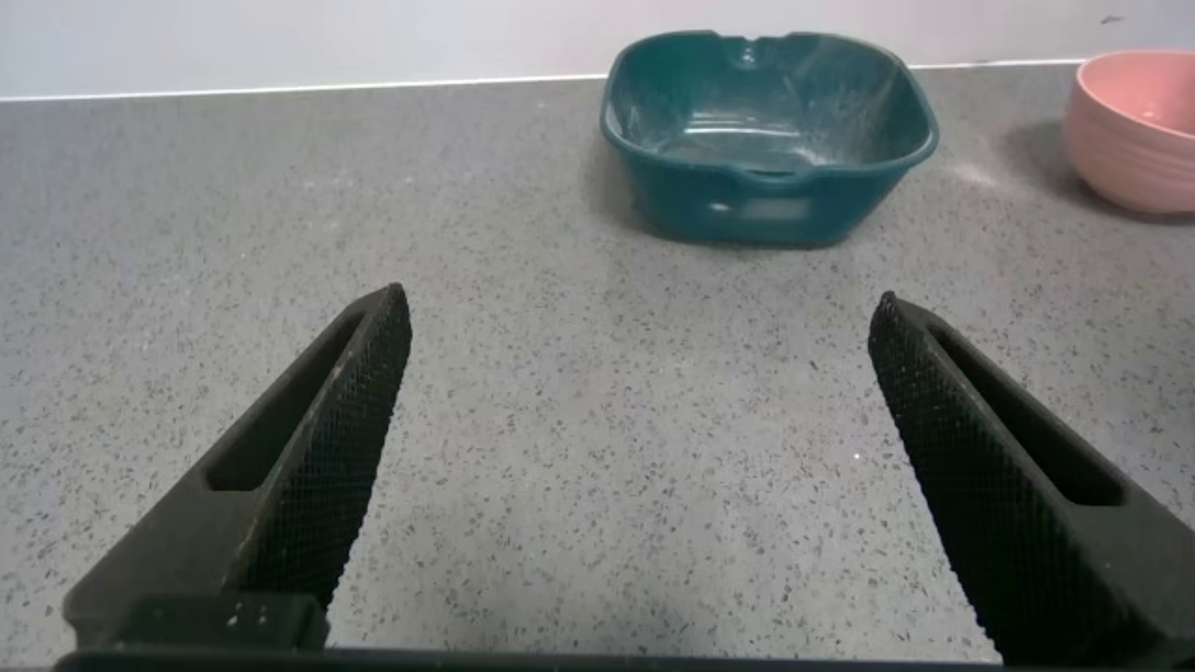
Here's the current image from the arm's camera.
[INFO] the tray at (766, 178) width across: 19.8 centimeters
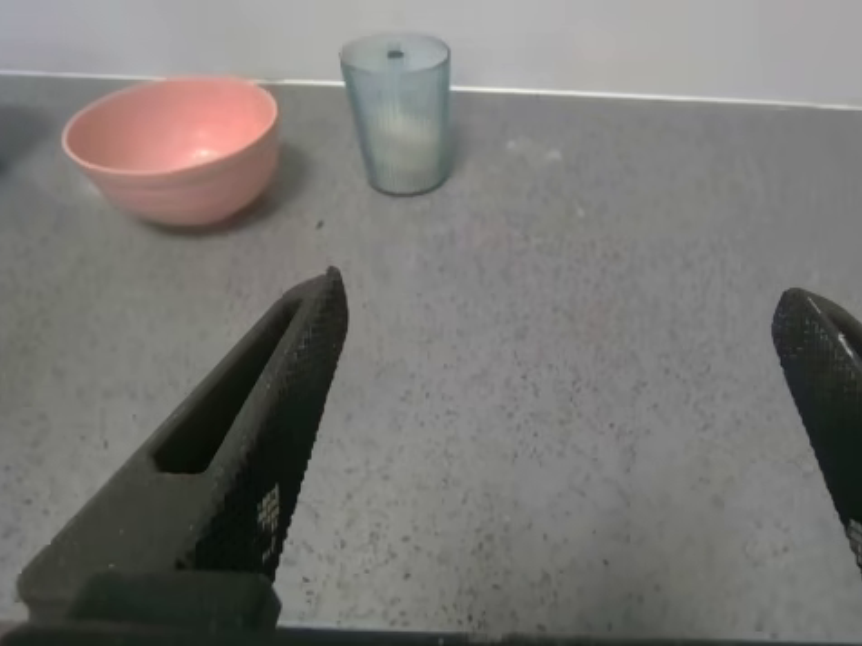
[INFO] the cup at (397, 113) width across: 7.5 centimeters
